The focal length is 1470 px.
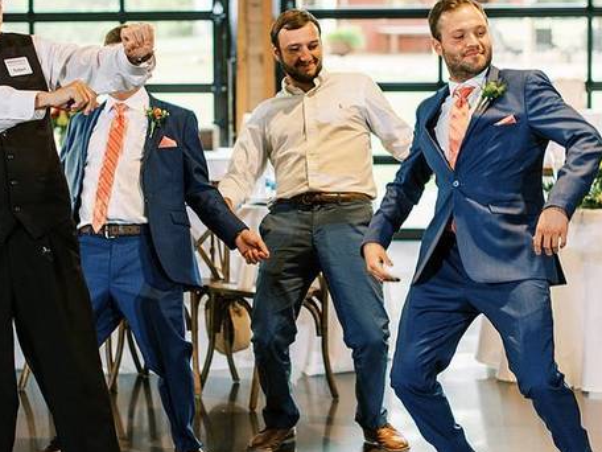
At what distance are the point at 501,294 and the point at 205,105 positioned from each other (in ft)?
27.6

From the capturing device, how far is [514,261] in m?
4.49

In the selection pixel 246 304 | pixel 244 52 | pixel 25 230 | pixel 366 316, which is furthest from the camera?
pixel 244 52

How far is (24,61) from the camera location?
4221mm

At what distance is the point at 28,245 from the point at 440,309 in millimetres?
1313

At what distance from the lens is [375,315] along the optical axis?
5.53 meters

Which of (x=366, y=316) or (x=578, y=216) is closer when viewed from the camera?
(x=366, y=316)

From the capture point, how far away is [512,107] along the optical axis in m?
4.51

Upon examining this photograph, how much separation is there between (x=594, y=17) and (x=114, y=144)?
783 centimetres

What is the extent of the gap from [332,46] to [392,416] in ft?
22.7

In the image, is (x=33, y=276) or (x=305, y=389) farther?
(x=305, y=389)

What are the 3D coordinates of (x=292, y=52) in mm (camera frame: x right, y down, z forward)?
(-33, -664, 5629)

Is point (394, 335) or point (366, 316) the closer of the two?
point (366, 316)

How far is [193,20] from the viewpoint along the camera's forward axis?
497 inches

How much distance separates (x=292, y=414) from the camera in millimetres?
5638

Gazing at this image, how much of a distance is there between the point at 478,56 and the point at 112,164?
55.1 inches

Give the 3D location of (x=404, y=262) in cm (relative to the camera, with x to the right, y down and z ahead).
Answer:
(79, 28, 1120)

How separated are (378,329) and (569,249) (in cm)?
145

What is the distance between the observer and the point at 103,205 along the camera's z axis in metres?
5.17

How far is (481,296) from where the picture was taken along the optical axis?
4.58 m

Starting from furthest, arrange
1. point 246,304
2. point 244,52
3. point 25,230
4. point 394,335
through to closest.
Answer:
1. point 244,52
2. point 394,335
3. point 246,304
4. point 25,230

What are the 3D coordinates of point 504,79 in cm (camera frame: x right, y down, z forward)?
(64, -46, 458)

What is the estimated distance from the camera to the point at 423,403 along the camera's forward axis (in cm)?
474
